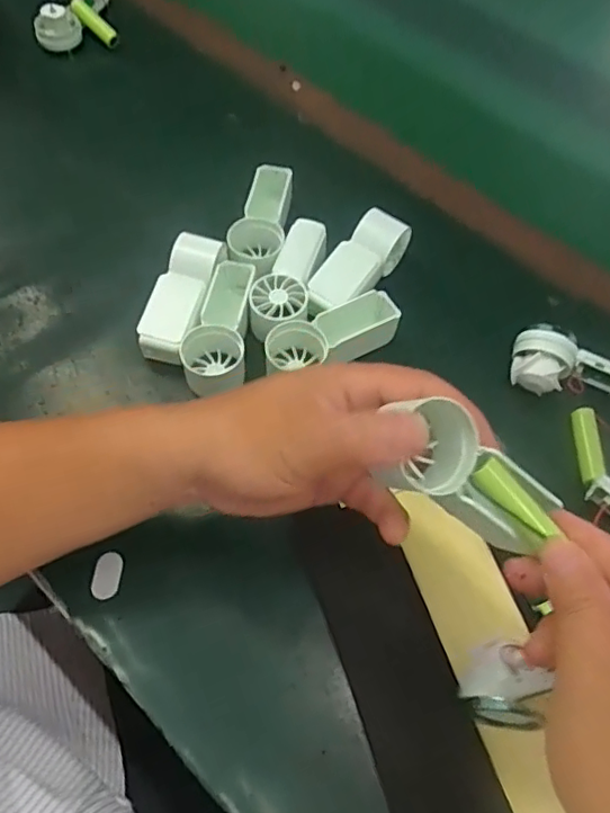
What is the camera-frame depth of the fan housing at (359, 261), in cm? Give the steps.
Edge pixels: (398, 220), (315, 315)
True size parallel to the image plane ≈ 8.9 cm
Apparent size = √((398 − 315)² + (315 − 220)²) = 126 px
Focal length ≈ 640 px
Distance = focal length × true size ÷ apparent size = 640 × 8.9 ÷ 126 = 45.2 cm
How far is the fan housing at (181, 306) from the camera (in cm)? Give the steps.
Edge pixels: (204, 236), (151, 359)
True size parallel to the image plane ≈ 9.0 cm
Apparent size = √((204 − 151)² + (359 − 236)²) = 134 px
Distance = focal length × true size ÷ apparent size = 640 × 9.0 ÷ 134 = 43.0 cm
